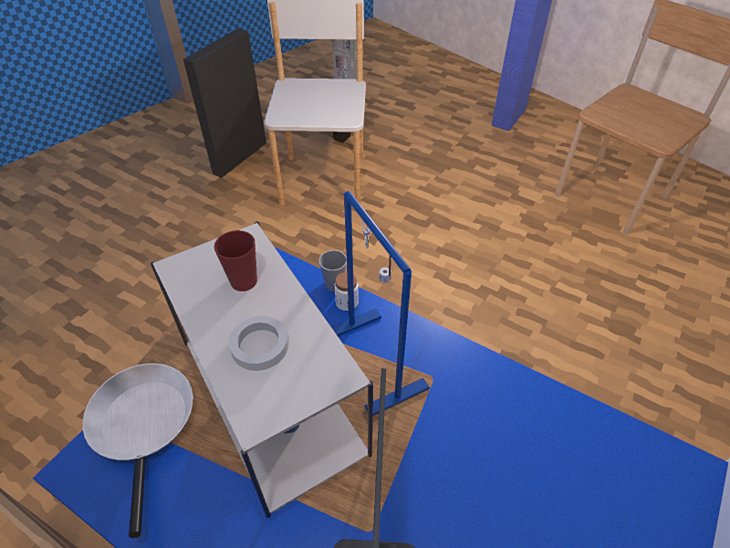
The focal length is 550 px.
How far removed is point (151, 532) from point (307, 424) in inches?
14.81

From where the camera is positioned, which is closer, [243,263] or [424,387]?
[243,263]

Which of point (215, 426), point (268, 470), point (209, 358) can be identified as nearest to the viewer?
point (209, 358)

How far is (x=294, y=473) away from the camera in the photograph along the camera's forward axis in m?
1.166

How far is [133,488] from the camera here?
3.609ft

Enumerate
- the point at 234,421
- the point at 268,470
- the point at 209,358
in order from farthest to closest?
1. the point at 268,470
2. the point at 209,358
3. the point at 234,421

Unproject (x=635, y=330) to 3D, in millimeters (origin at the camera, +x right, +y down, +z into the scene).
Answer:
(1092, 227, 2202)

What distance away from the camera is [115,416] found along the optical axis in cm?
126.3

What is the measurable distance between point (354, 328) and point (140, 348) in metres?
1.130

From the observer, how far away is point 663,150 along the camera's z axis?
2.249 metres

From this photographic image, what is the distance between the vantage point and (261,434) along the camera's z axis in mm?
914

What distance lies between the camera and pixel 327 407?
0.951 metres

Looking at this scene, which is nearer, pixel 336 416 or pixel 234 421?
pixel 234 421

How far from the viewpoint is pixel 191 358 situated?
137.4cm

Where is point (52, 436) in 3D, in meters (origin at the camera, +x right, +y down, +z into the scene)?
(-1.091, 0.565, 1.904)

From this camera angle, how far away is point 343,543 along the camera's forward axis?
1.072m

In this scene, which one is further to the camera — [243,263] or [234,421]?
[243,263]

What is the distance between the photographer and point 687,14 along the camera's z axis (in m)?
2.269

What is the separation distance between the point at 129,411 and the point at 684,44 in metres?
2.551

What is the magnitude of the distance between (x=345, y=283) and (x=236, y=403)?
532 millimetres

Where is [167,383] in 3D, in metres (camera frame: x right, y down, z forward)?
(-0.478, 0.264, 1.319)

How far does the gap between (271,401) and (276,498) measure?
0.300 metres

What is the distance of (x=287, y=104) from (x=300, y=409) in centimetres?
186.8
